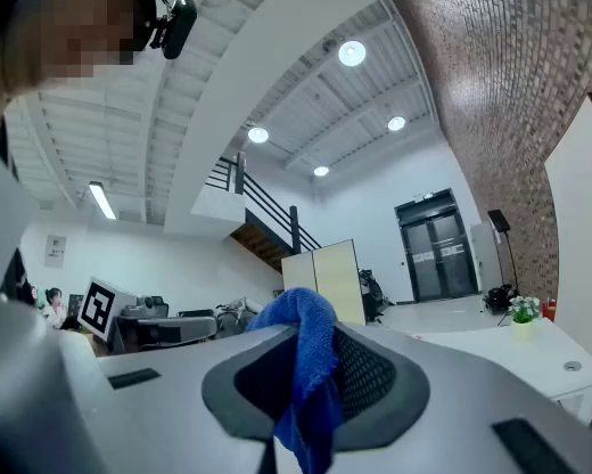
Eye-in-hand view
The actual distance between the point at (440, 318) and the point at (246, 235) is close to 4.92m.
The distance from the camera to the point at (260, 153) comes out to 5.93m.
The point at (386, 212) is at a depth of 5.29m.
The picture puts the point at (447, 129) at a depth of 3.23m.
